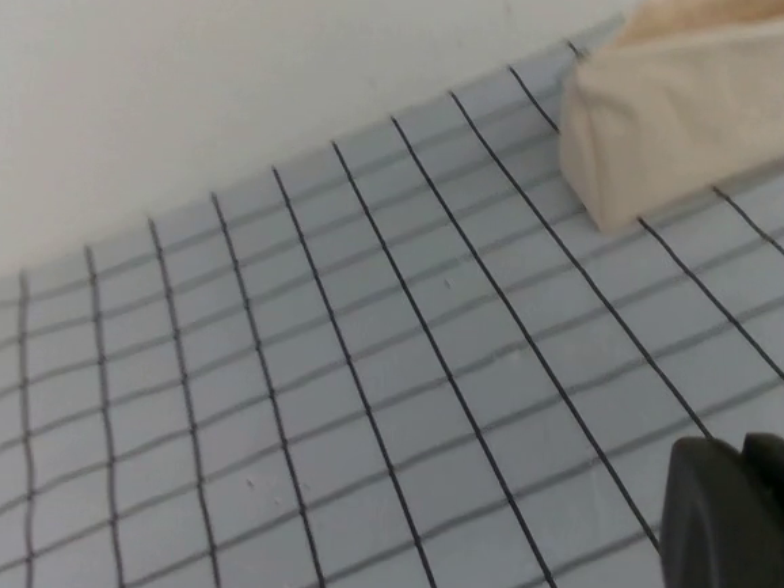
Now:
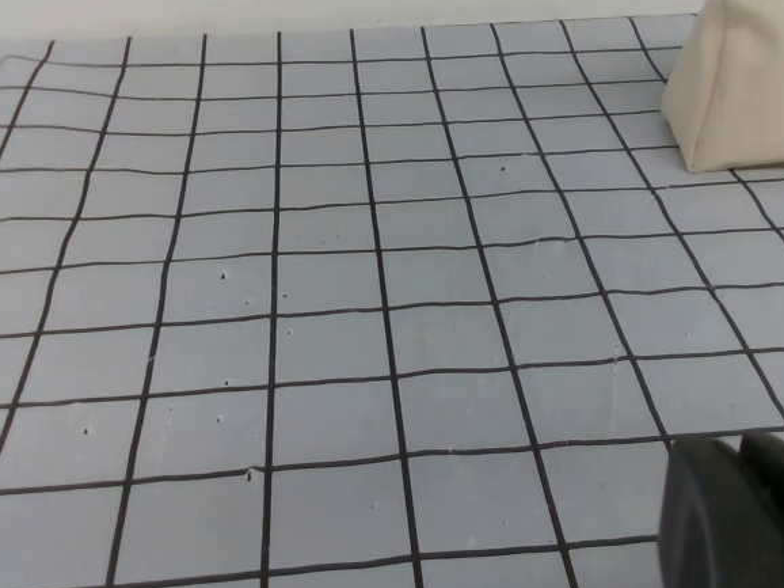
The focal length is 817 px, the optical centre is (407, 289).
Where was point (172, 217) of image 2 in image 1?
[189, 433]
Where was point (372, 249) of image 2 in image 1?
[362, 410]
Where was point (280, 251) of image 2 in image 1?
[288, 439]
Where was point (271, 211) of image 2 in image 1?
[268, 398]
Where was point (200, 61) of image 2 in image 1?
[155, 249]
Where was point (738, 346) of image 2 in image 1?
[686, 415]
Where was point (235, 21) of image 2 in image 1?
[171, 197]
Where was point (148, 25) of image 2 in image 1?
[95, 225]
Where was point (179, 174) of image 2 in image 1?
[179, 384]
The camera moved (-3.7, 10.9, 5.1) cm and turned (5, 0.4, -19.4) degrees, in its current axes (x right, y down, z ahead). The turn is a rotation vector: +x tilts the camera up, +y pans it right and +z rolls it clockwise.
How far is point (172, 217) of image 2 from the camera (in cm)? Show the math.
Match in image 1: (189, 433)
Lens distortion: small
Corrected for the turn = (189, 433) rotated by (-5, -0.4, 19.4) degrees = (131, 423)
Parallax in y = 423 - 217 = 206 px
Pixels from centre = 423 - 289 = 134 px
Depth = (focal length * move down - pixels from centre * move ahead) / parallax = (817 * 10.9 - 134 * 5.1) / 206 = (8905.3 - 683.4) / 206 = 8221.9 / 206 = 39.9 cm
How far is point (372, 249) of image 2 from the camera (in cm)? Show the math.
Match in image 1: (362, 410)
Lens distortion: small
Corrected for the turn = (362, 410) rotated by (-5, -0.4, 19.4) degrees = (305, 459)
Parallax in y = 459 - 249 = 210 px
Pixels from centre = 459 - 289 = 170 px
Depth = (focal length * move down - pixels from centre * move ahead) / parallax = (817 * 10.9 - 170 * 5.1) / 210 = (8905.3 - 867) / 210 = 8038.3 / 210 = 38.3 cm
